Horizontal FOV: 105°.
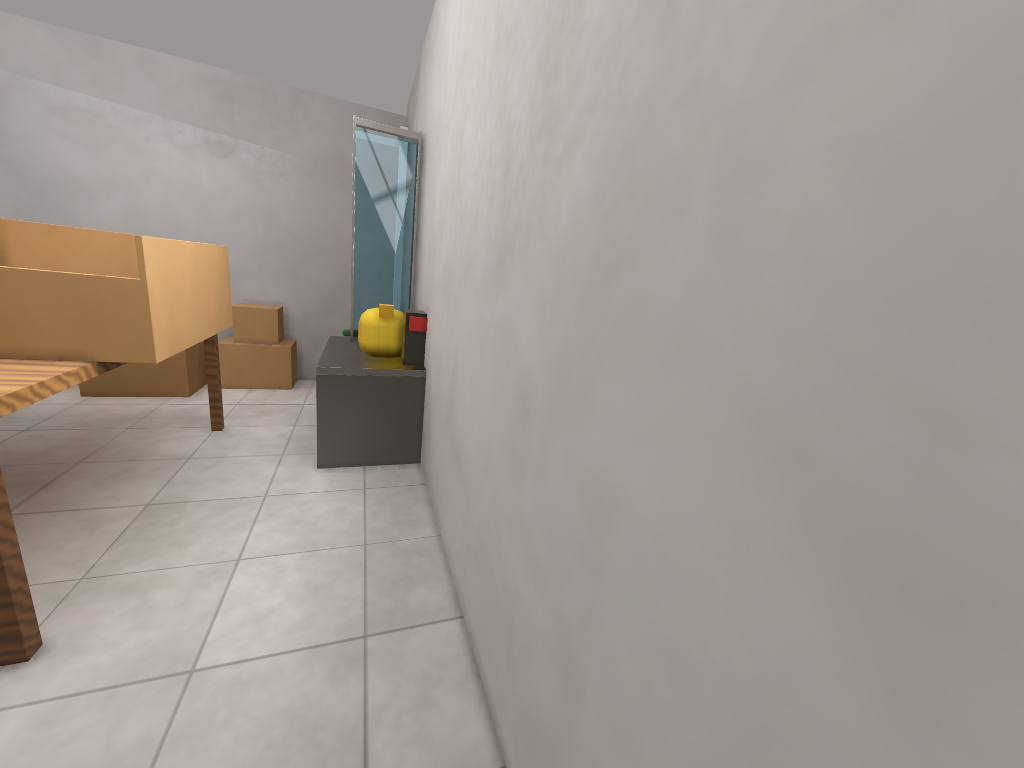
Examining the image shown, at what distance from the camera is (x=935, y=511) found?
0.253 meters

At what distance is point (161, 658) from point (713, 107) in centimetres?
175.6

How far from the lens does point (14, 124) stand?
262.8 centimetres

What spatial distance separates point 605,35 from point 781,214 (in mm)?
487

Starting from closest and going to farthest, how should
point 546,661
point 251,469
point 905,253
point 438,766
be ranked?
point 905,253 < point 546,661 < point 438,766 < point 251,469

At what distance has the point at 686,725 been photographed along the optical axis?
1.439ft

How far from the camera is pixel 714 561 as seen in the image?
408mm

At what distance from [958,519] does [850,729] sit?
0.185 meters

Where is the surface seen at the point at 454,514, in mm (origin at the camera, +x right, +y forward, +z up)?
(-224, 1517, -508)

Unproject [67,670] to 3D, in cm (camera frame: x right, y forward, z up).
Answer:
(-119.1, 104.4, -76.8)

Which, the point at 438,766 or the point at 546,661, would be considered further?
the point at 438,766

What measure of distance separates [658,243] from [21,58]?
443.9 cm

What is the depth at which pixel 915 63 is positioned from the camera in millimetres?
266

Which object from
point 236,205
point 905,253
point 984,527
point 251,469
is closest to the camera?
point 984,527

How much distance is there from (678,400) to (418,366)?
1.992 m

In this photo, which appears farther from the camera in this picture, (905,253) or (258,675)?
(258,675)

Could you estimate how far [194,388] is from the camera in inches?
119.63

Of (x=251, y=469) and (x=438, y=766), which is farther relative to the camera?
(x=251, y=469)

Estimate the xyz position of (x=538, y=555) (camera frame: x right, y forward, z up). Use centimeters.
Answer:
(5.5, 80.6, -35.5)

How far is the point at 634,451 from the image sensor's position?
0.531 m

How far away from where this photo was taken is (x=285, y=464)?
2189 mm

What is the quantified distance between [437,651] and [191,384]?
295.5 centimetres

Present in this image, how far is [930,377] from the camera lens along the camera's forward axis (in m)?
0.256
